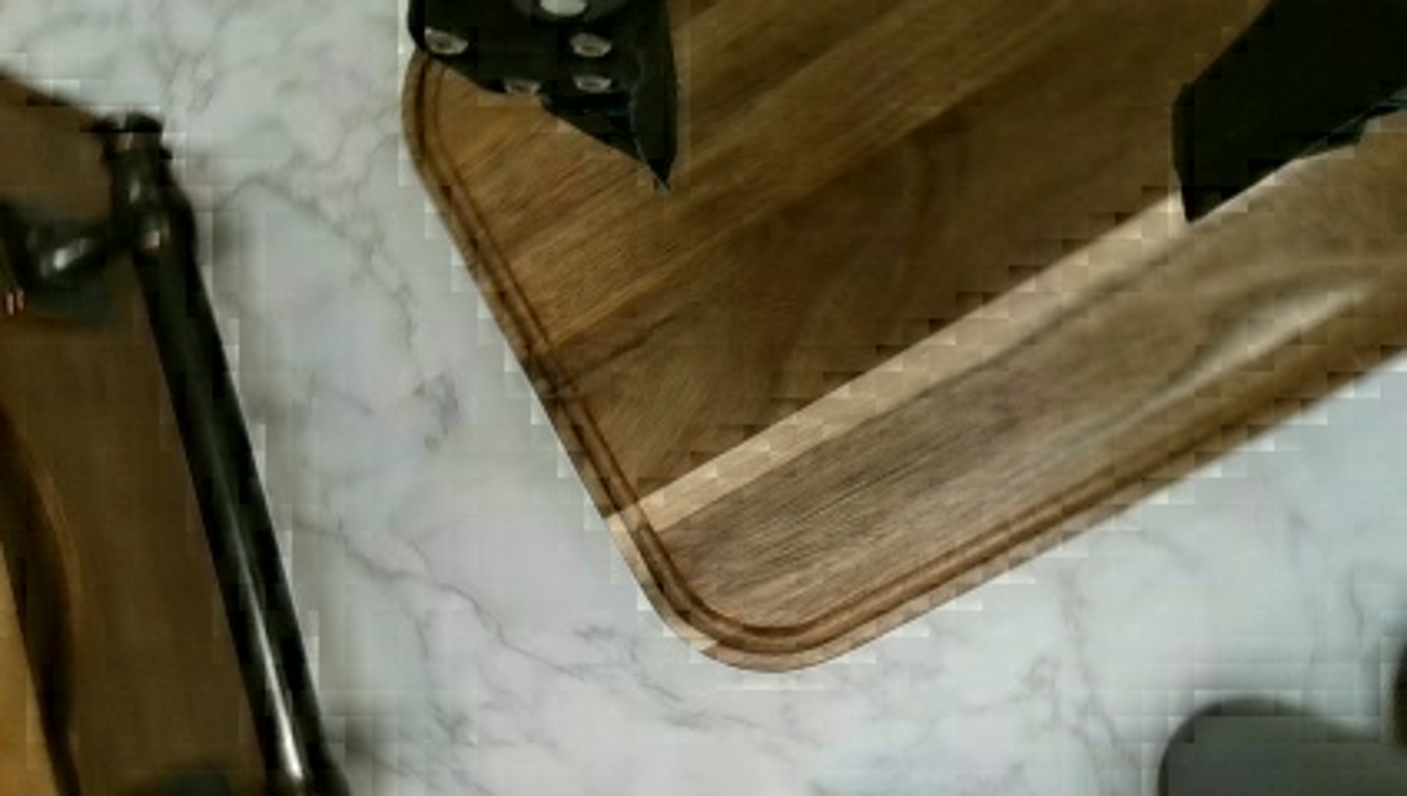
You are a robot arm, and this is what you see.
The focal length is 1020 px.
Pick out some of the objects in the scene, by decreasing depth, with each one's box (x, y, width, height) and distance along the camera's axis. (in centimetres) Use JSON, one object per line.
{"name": "wooden cutting board", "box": [405, 0, 1002, 670], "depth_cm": 39.2}
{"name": "wooden cutting board", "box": [0, 80, 265, 716], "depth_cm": 36.0}

